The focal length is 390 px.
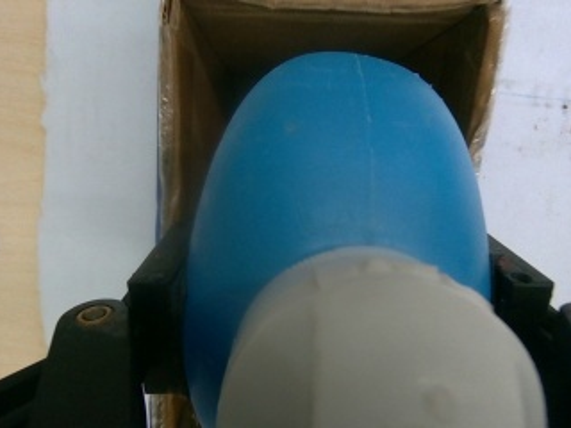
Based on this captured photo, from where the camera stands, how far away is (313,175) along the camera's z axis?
0.253ft

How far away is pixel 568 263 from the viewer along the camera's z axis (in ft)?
0.985

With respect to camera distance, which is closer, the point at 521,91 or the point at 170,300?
the point at 170,300

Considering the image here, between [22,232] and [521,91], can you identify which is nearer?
[521,91]

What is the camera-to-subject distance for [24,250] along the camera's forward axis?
30.4 centimetres

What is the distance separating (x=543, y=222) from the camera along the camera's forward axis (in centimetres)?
29.5

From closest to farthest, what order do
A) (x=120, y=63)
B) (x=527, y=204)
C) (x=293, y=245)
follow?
(x=293, y=245), (x=120, y=63), (x=527, y=204)

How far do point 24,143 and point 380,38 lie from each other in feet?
0.904

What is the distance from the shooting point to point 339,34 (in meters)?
0.145

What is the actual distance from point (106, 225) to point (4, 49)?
0.485 ft

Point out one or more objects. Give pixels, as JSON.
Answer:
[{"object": "white cap", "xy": [382, 348]}]

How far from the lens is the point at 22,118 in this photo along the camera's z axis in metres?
0.288

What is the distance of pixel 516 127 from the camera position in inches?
11.15

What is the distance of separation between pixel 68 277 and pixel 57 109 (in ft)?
0.414

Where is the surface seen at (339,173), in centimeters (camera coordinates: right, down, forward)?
(1.1, -0.8, 7.7)

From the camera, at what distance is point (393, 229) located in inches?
2.94

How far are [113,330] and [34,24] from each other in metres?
0.297

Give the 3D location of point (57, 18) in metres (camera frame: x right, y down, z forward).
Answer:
(-0.160, -0.137, 0.268)
